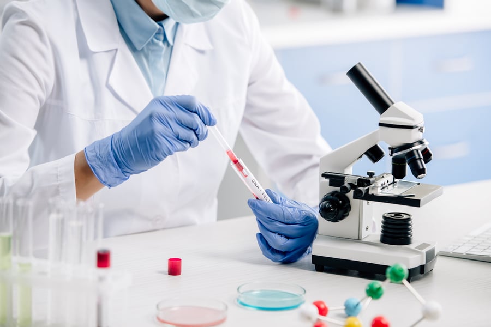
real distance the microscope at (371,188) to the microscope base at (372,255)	0.09 meters
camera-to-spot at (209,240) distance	1.67 meters
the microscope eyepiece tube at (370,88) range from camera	1.52 meters
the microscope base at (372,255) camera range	1.49 meters
